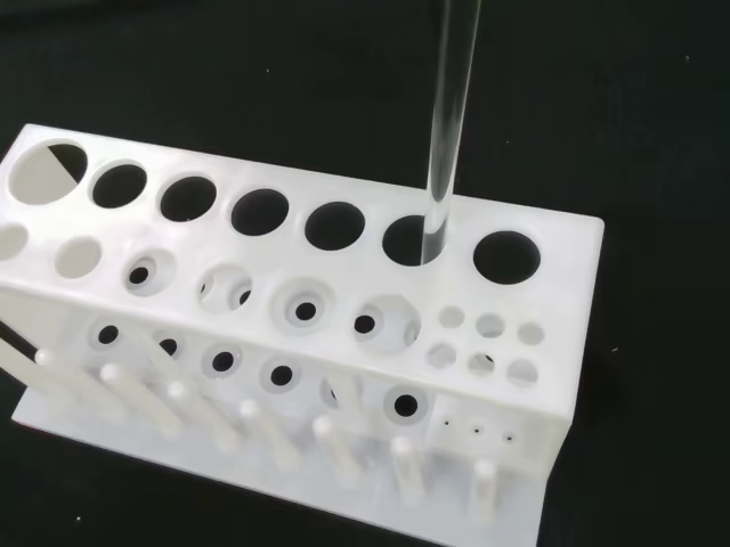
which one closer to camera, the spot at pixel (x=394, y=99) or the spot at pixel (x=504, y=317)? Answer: spot at pixel (x=504, y=317)
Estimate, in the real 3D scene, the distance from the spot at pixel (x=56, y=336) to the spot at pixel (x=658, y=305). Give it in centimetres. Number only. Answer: 27.0
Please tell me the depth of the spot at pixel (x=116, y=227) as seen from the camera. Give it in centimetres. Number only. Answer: 25.2
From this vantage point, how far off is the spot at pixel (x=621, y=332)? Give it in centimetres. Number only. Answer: 30.5
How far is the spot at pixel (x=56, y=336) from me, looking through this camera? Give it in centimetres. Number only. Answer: 31.9
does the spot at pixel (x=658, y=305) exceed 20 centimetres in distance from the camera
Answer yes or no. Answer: Yes.
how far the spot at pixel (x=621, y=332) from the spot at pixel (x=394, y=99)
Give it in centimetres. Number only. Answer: 17.4
